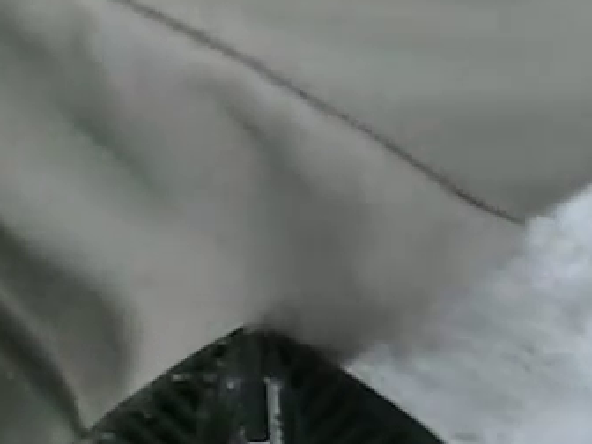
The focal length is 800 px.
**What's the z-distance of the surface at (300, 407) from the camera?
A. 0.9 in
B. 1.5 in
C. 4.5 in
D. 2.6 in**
C

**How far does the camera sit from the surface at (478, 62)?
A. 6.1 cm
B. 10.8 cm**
B

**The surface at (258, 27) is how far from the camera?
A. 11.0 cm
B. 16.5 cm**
A

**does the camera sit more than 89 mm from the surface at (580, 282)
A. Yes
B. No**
A

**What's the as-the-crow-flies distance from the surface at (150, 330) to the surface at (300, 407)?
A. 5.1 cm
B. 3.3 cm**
B

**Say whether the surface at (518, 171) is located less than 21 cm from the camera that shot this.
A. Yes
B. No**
A

